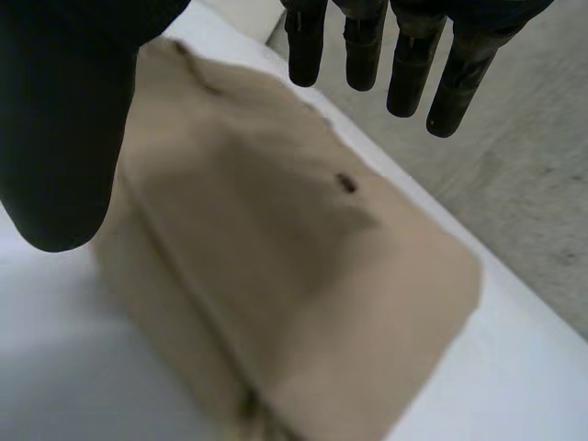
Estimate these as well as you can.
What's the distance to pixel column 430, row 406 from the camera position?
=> approximately 19.4 centimeters
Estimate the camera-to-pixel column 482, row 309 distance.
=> approximately 35.6 centimeters
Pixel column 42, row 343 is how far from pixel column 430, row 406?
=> approximately 18.4 centimeters
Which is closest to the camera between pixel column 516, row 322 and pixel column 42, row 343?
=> pixel column 42, row 343
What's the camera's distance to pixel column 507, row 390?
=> approximately 25.8 centimeters
